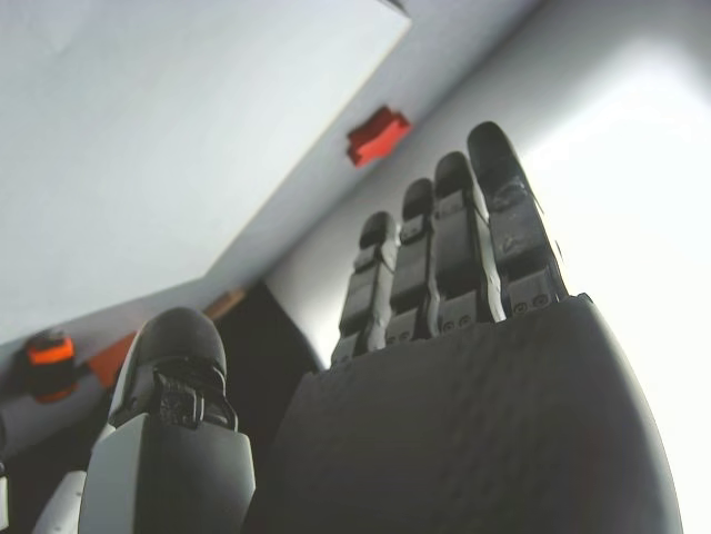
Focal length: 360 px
Question: Quick one: depth of the spot at pixel (583,112)?
Answer: The camera's distance to the spot at pixel (583,112) comes out to 37.8 cm.

Question: Tell which is farther away: the spot at pixel (339,101) or the spot at pixel (271,208).
Answer: Between the spot at pixel (271,208) and the spot at pixel (339,101), the one that lies farther from the camera is the spot at pixel (271,208).

Question: Compare the spot at pixel (191,50) with the spot at pixel (78,79): which one is closer to the camera?
Answer: Comparing the spot at pixel (191,50) and the spot at pixel (78,79), the smaller distance from the camera belongs to the spot at pixel (78,79).

Question: The spot at pixel (28,106) — depth?
Answer: The image puts the spot at pixel (28,106) at a depth of 11.5 cm.

Question: Tell me the distance from the camera to the spot at pixel (353,47).
Answer: The spot at pixel (353,47) is at a depth of 20.8 cm.

Question: How far is the spot at pixel (271,208) away from the spot at pixel (353,47)?
Answer: Going straight from the spot at pixel (271,208) to the spot at pixel (353,47) covers 17.6 cm.

